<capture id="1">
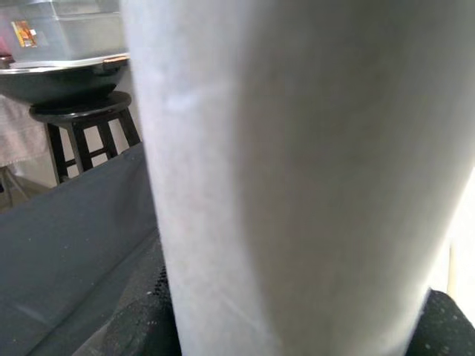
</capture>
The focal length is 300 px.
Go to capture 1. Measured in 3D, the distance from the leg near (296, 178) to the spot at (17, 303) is 0.268 meters.
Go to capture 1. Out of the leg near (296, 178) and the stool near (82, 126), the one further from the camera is the stool.
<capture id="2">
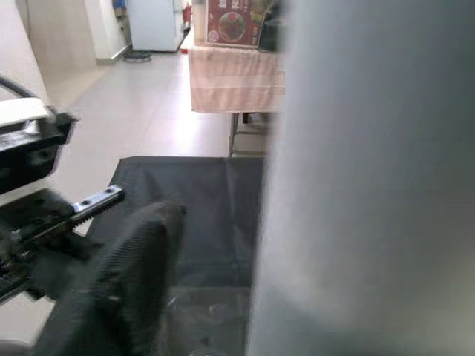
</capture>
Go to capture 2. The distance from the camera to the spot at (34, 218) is 0.167 meters.
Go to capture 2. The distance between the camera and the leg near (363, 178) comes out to 0.046 meters.
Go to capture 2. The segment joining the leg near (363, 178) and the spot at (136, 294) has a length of 0.052 meters.
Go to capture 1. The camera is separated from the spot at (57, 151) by 0.890 meters.
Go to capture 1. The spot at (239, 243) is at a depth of 0.054 meters.
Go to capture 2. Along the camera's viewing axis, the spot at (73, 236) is 0.187 meters out.
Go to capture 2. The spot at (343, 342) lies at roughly 0.062 meters from the camera.
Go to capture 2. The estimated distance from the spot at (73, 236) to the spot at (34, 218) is 0.027 meters.
